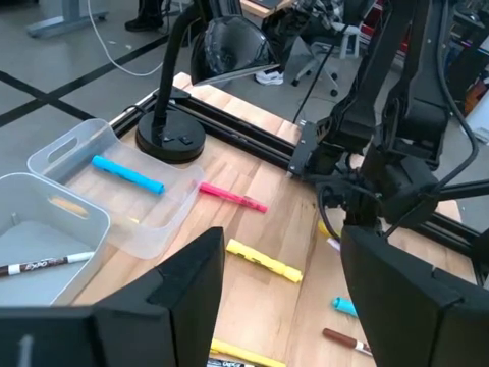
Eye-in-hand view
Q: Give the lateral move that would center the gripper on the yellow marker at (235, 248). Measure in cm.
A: Compared with the fingertips, the yellow marker at (235, 248) sits off to the side by 4.0 centimeters to the left.
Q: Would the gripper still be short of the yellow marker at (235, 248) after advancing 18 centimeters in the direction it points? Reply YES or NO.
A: YES
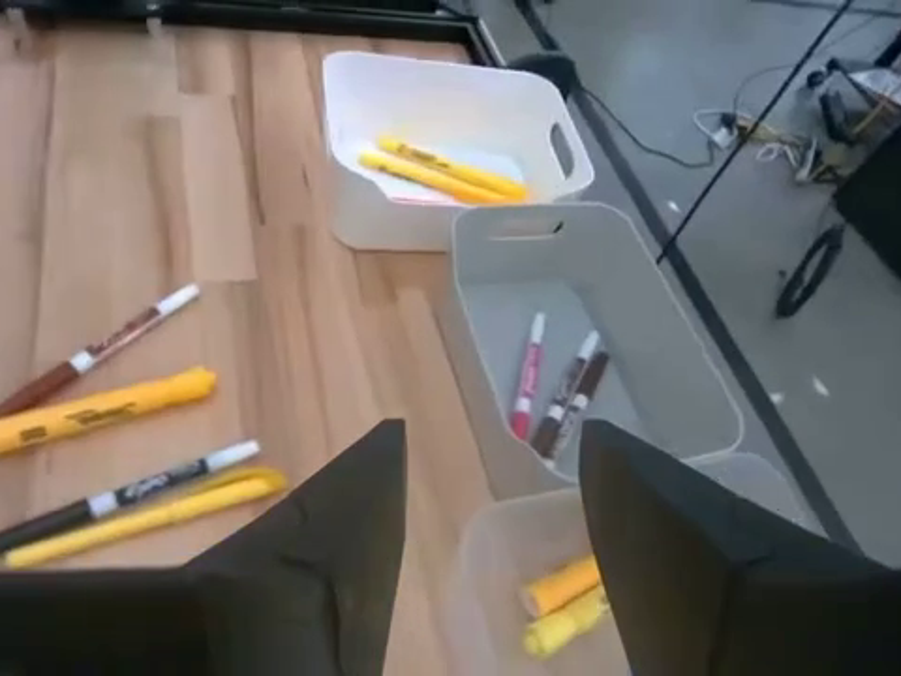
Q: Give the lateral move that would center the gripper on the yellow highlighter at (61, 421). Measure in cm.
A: Compared with the fingertips, the yellow highlighter at (61, 421) sits off to the side by 21.7 centimeters to the left.
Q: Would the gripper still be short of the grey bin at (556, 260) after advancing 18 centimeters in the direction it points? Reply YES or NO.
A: YES
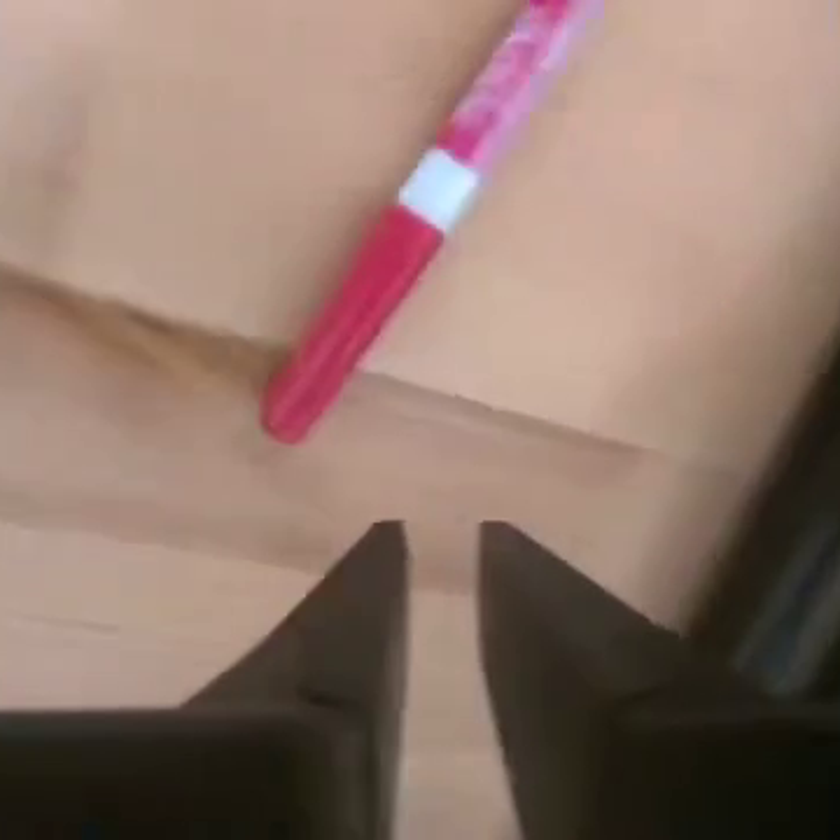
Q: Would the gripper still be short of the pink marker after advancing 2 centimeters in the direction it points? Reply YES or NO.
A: YES
